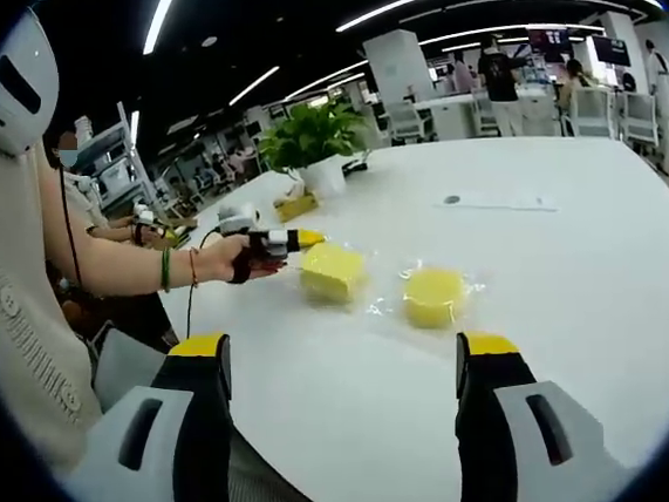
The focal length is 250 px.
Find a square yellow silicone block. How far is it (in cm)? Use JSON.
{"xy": [332, 276], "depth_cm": 37.2}
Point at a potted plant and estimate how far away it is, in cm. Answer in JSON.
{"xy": [306, 143], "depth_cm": 66.9}
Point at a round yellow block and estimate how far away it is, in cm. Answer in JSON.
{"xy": [436, 291], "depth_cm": 28.9}
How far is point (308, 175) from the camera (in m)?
0.802
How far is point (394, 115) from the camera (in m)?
3.381
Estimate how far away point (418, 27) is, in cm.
439.0
